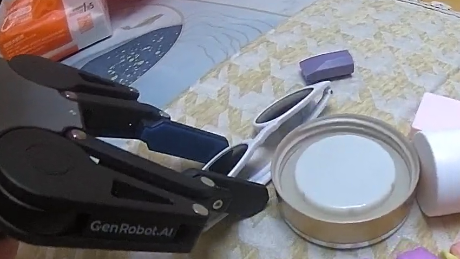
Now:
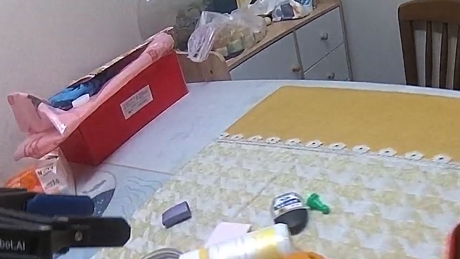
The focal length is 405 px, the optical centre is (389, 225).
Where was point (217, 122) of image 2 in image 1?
out of view
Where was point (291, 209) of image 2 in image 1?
out of view
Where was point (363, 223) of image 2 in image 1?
out of view
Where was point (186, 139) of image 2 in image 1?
out of view
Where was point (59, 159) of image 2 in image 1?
out of view
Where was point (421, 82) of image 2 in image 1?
out of view
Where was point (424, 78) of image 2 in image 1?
out of view
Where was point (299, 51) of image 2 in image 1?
out of view
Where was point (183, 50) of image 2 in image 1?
out of view
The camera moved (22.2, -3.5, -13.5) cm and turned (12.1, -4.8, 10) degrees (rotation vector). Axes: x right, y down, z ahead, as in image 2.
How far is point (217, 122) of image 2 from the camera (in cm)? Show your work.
Match in image 1: out of view, so can't triangulate
Estimated depth ≈ 63.5 cm
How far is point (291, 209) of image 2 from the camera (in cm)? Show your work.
Match in image 1: out of view, so can't triangulate
Estimated depth ≈ 41.3 cm
